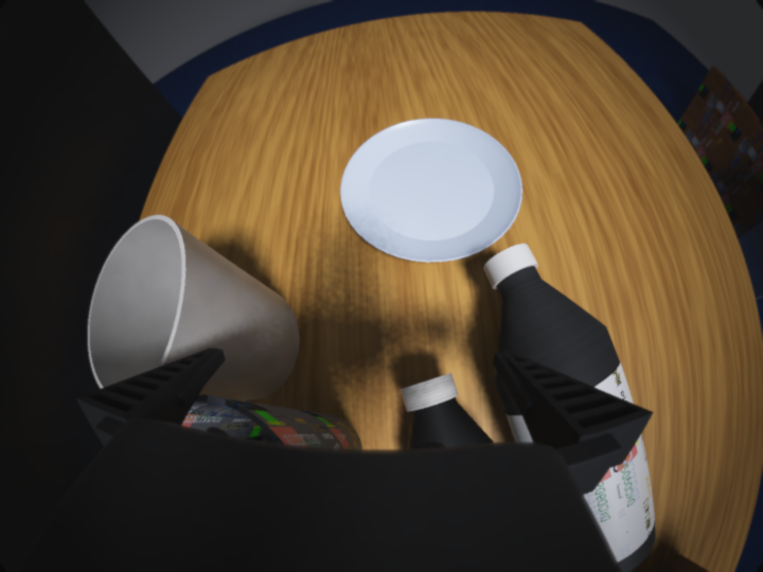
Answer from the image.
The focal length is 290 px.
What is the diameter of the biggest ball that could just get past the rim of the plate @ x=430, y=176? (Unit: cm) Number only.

14.1

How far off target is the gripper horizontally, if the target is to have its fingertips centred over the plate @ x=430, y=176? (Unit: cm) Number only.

14.4

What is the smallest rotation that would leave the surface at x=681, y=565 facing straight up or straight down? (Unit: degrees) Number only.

90

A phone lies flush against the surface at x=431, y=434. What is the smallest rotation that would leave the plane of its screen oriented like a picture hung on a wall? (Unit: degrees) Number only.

62

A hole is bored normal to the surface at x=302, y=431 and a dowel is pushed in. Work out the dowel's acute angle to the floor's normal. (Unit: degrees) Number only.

82

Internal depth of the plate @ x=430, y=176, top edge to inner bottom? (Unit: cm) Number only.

1.0

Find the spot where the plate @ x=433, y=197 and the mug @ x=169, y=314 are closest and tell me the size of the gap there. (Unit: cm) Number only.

7.4

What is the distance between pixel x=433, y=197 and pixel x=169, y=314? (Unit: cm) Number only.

22.0

